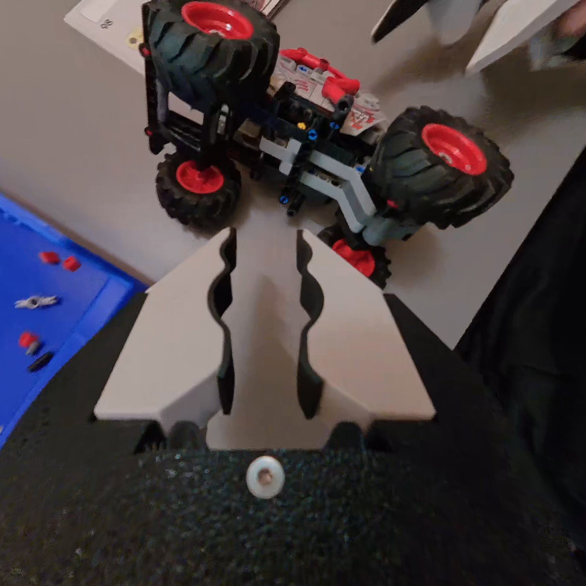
How much farther than the point at column 204, row 44 is the point at column 391, row 201 from the camera? 3.1 centimeters
How much farther than the point at column 277, row 108 is the point at column 248, row 449 from the camera? 6.1 centimeters
How much farther than the point at column 333, row 138 is the point at column 272, row 352 from the camera? 5.8 centimeters
How far off is the point at column 326, row 352 from whoever took this picture? 7.9 centimeters
Measure the straight-line distance from the point at column 248, row 449 to the point at column 333, row 138. 20.4 centimeters
Please give distance of the point at column 204, row 44 from the point at column 391, row 201. 9.9 centimeters
